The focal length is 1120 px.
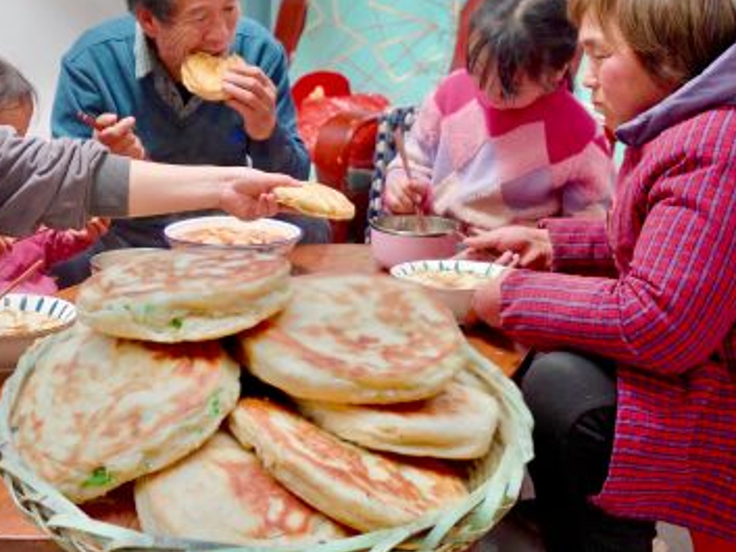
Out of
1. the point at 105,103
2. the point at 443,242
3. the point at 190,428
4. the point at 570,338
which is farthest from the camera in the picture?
the point at 105,103

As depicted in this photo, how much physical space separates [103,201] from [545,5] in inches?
35.8

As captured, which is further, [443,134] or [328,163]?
[328,163]

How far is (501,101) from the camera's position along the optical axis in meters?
2.21

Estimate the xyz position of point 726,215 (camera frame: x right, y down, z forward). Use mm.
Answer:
(398, -68, 1302)

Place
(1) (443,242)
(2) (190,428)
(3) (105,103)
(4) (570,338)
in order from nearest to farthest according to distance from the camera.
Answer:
1. (2) (190,428)
2. (4) (570,338)
3. (1) (443,242)
4. (3) (105,103)

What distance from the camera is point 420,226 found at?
179 cm

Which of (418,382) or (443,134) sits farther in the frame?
(443,134)

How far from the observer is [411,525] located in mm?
792

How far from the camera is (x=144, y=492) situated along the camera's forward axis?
2.74 feet

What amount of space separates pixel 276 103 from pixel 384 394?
1.41 m

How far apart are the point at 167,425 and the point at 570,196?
159 cm

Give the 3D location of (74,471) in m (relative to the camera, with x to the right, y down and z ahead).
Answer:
(-0.22, 0.15, 0.83)

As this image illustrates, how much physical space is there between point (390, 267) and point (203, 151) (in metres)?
0.74

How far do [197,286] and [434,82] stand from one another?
2.80 meters

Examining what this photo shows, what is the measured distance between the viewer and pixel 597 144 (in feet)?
7.56

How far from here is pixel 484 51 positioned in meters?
2.13

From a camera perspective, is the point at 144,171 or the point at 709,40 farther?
the point at 144,171

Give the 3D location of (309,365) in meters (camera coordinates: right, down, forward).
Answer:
(-0.05, 0.07, 0.88)

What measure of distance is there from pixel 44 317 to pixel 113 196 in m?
0.39

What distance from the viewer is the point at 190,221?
5.91 ft

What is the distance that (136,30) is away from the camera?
2.26 metres

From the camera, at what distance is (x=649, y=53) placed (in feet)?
4.83
